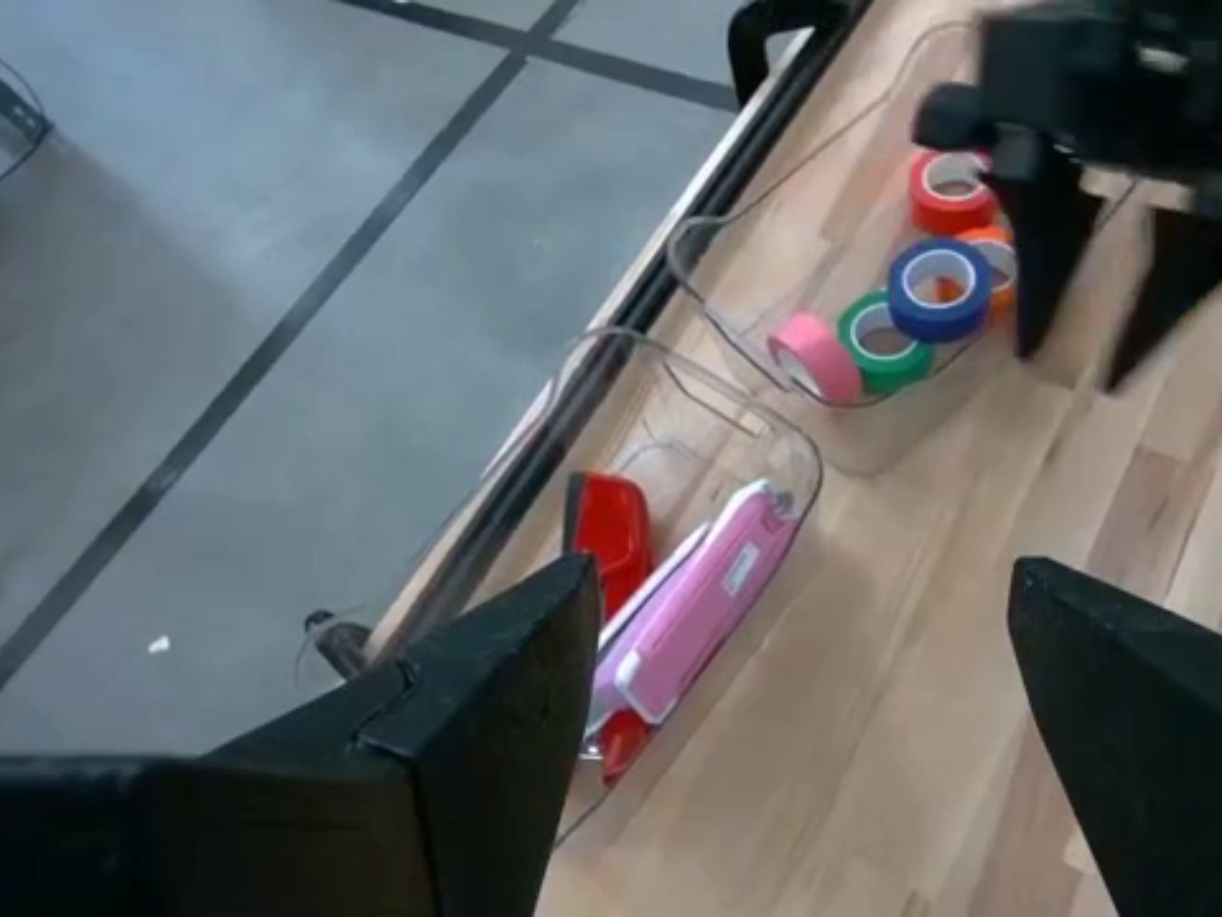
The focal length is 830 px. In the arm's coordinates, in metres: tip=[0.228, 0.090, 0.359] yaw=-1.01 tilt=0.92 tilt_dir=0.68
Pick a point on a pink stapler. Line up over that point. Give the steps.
Pink stapler: pixel (696, 607)
Where the gripper would land: (866, 878)
Gap right in the image ≈ -0.069 m
Gap up in the image ≈ 0.110 m
Image right, in the arm's axes = (cos(yaw), sin(yaw)) = (cos(-1.01), sin(-1.01)) = (0.532, -0.847)
Image up, in the arm's axes = (-sin(yaw), cos(yaw)) = (0.847, 0.532)
Move = gap right × image right + gap up × image up = -0.069 × (0.532, -0.847) + 0.110 × (0.847, 0.532) = (0.056, 0.117) m
New position = tip + move = (0.228, 0.090) + (0.056, 0.117) = (0.284, 0.207) m
Length of the move = √(0.056² + 0.117²) = 0.130 m
Lined up already (within 0.02 m)? 0.130 ≥ 0.02, so no
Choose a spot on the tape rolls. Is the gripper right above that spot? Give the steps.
Tape rolls: pixel (915, 291)
Where the gripper would land: (866, 878)
Gap right in the image ≈ 0.057 m
Gap up in the image ≈ 0.313 m
Image right, in the arm's axes = (cos(yaw), sin(yaw)) = (cos(-1.01), sin(-1.01)) = (0.532, -0.847)
Image up, in the arm's axes = (-sin(yaw), cos(yaw)) = (0.847, 0.532)
Move = gap right × image right + gap up × image up = 0.057 × (0.532, -0.847) + 0.313 × (0.847, 0.532) = (0.295, 0.118) m
New position = tip + move = (0.228, 0.090) + (0.295, 0.118) = (0.523, 0.208) m
Length of the move = √(0.295² + 0.118²) = 0.318 m
Lined up (within 0.02 m)? 0.318 ≥ 0.02, so no
